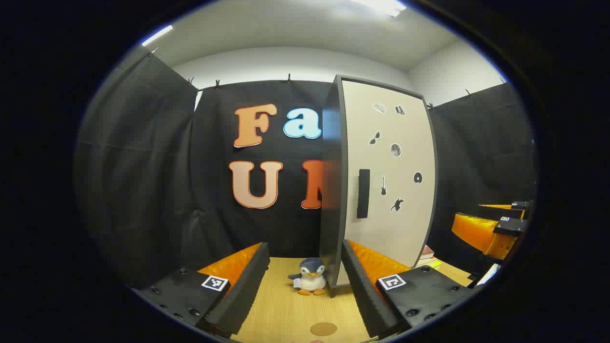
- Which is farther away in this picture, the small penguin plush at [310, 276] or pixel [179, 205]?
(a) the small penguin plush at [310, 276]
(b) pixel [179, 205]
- b
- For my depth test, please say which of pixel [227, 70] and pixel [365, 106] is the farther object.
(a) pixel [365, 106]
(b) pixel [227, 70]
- b
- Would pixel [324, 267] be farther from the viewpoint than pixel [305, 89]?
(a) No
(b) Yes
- a
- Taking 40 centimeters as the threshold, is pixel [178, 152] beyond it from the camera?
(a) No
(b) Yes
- b
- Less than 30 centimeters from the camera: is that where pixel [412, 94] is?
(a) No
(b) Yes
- a
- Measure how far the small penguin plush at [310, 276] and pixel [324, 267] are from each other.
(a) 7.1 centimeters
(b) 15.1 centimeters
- a
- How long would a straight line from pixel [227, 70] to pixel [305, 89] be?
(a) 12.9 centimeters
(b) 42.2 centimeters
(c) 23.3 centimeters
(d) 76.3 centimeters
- d
